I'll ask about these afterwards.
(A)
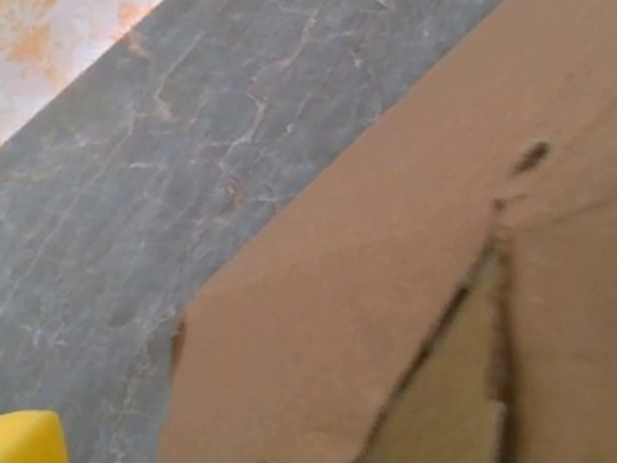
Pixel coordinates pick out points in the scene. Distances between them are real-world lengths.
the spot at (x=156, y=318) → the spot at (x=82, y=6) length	24.9cm
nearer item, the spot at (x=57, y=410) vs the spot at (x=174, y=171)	The spot at (x=57, y=410)
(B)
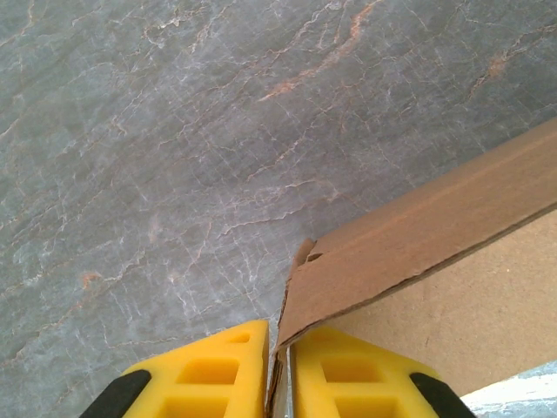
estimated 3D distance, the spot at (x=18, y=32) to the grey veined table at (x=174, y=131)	20.9cm
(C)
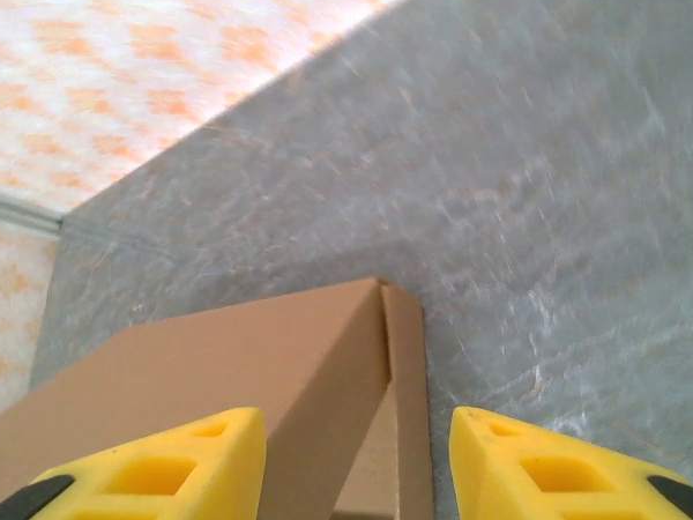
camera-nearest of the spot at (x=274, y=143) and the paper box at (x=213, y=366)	The paper box at (x=213, y=366)
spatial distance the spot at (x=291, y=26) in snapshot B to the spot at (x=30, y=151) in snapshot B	27.3cm
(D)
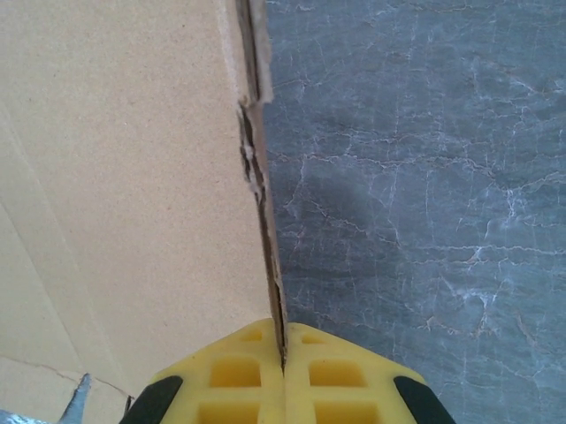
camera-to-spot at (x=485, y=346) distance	22.6cm
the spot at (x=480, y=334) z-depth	22.8cm
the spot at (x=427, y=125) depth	25.1cm
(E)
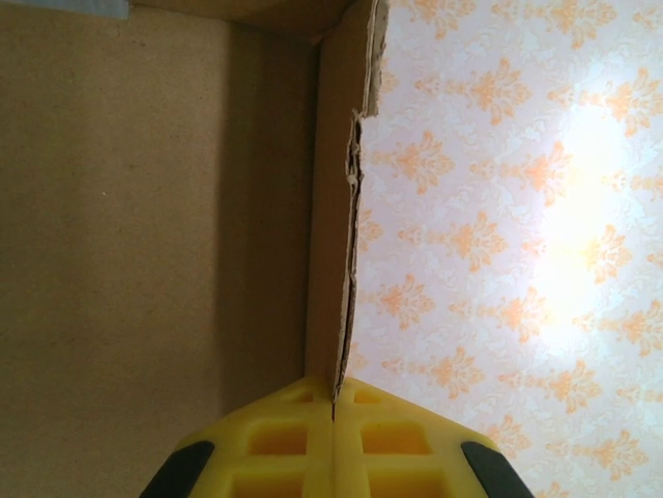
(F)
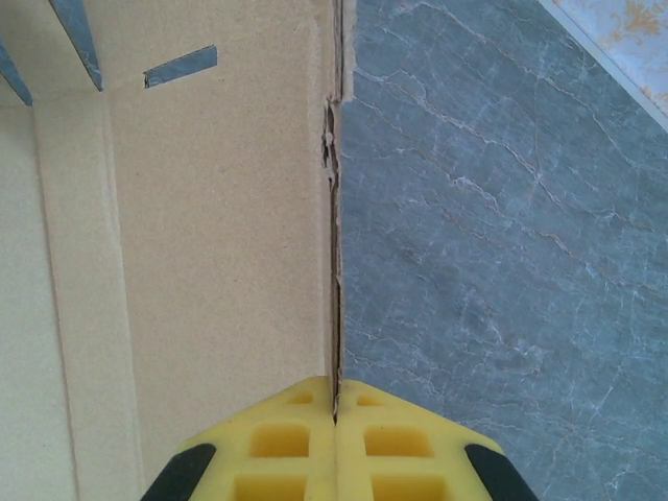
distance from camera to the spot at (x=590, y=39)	33.1cm
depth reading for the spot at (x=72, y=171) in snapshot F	22.4cm
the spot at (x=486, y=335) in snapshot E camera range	42.1cm
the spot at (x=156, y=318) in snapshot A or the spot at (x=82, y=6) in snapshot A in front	The spot at (x=156, y=318) in snapshot A
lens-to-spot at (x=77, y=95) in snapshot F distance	21.4cm
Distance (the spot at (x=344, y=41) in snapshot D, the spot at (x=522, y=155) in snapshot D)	15.6cm
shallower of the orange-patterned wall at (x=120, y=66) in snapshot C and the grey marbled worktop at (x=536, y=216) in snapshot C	The grey marbled worktop
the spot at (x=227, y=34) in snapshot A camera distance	40.8cm
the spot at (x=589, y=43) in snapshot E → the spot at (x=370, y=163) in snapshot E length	22.7cm
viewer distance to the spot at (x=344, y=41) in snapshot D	27.5cm
